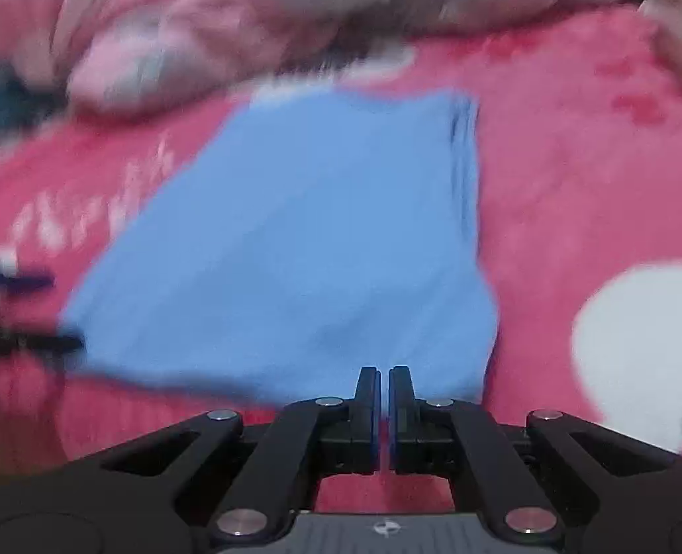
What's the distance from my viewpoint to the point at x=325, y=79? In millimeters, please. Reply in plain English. Relative to the camera, the point at x=325, y=79 sits at a depth of 490 mm.
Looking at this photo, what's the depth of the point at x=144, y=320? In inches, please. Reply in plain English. From where the picture was taken, the point at x=144, y=320 is about 9.3 in away.
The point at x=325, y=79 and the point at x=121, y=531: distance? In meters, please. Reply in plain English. In the real scene, the point at x=325, y=79 and the point at x=121, y=531 are separated by 0.498 m, point to point.
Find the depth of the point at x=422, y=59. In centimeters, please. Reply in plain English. Measured from the camera, the point at x=422, y=59 is 48.4 cm away.
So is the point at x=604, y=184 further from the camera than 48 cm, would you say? no
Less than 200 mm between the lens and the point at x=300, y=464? yes
